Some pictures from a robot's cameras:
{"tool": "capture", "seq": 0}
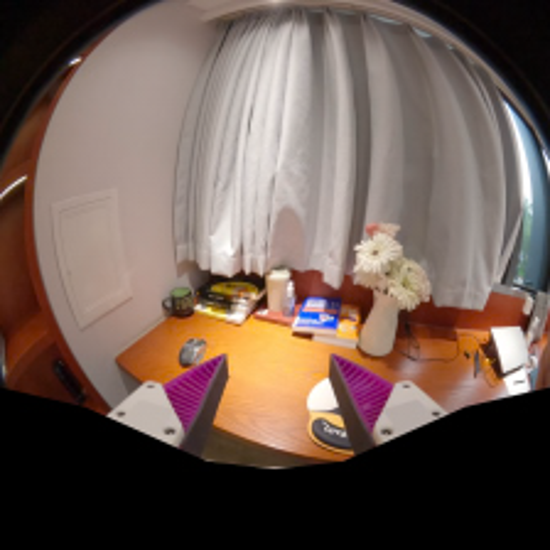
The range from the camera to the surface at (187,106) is 593 millimetres.
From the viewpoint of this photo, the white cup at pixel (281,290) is 768 millimetres away.
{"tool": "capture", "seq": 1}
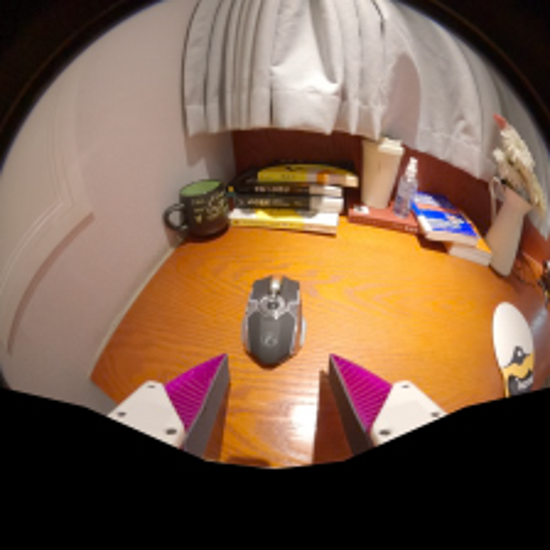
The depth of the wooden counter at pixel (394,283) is 296 millimetres.
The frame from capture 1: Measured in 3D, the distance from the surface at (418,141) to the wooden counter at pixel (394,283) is 377 millimetres.
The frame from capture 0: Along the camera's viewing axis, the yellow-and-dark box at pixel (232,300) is 796 millimetres out.
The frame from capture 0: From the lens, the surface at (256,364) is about 582 millimetres away.
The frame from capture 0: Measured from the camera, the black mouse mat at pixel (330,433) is 351 millimetres away.
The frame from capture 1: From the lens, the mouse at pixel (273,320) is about 220 millimetres away.
